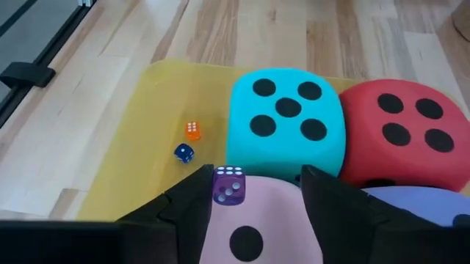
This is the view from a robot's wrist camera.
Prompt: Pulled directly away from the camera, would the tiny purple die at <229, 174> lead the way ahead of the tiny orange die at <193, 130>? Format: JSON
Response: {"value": "no"}

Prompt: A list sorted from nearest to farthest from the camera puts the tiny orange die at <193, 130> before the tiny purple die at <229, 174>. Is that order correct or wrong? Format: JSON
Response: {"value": "wrong"}

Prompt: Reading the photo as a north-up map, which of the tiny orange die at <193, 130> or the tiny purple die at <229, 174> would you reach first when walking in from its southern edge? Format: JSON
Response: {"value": "the tiny purple die"}

